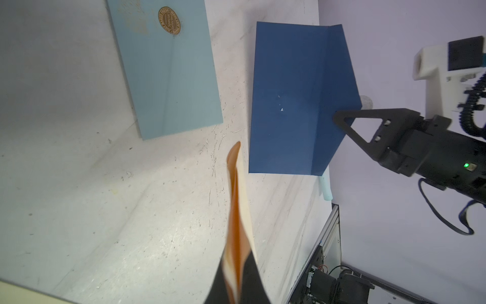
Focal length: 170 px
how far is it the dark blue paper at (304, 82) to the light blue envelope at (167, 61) around 19.9 centimeters
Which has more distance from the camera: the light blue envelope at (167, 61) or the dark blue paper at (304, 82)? the dark blue paper
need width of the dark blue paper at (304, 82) around 15.7 centimeters
